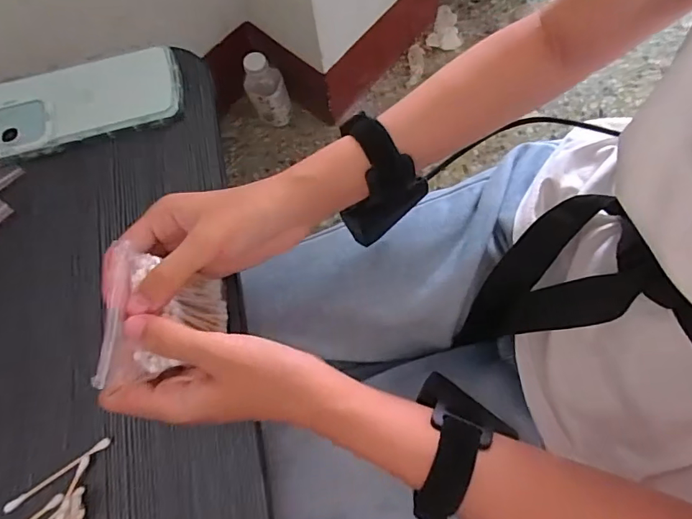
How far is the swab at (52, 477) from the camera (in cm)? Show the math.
Edges: (2, 511), (111, 439)
Real size ~ 8.3 cm
Size in pixels = sqrt((111 - 2)**2 + (511 - 439)**2) = 131 px
Focal length ~ 470 px
Distance from the camera = focal length * real size / size in pixels = 470 * 8.3 / 131 = 29.8 cm
